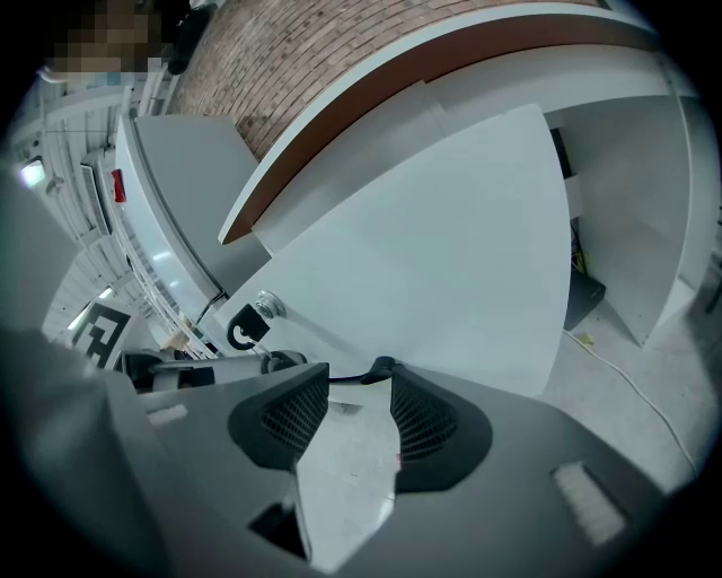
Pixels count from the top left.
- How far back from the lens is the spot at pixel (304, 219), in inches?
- 9.1 in
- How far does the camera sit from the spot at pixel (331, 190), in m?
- 0.197 m
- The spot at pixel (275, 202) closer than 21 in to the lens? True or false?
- true
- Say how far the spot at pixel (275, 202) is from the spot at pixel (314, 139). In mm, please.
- 121 mm
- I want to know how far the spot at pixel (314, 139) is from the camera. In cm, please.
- 14.0 cm
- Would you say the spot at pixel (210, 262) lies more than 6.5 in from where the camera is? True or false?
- true
